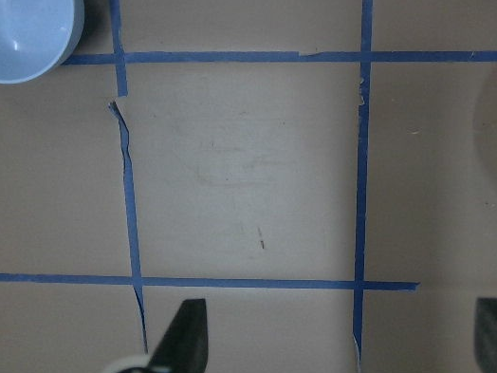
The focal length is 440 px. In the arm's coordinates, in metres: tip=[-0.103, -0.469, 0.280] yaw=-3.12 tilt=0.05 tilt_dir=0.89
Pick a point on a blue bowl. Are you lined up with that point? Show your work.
Blue bowl: at (40, 2)
Going straight down, the gripper lands at: (327, 164)
Gap right in the image ~ -0.270 m
Gap up in the image ~ 0.163 m
Image right, in the arm's axes = (cos(yaw), sin(yaw)) = (cos(-3.12), sin(-3.12)) = (-1.000, -0.022)
Image up, in the arm's axes = (-sin(yaw), cos(yaw)) = (0.022, -1.000)
Move = gap right * image right + gap up * image up = -0.270 * (-1.000, -0.022) + 0.163 * (0.022, -1.000) = (0.274, -0.157) m
Target = tip + move = (-0.103, -0.469) + (0.274, -0.157) = (0.171, -0.626) m
Distance to move = sqrt(0.274**2 + (-0.157)**2) = 0.316 m
Lined up (within 0.02 m)? 0.316 >= 0.02, so no
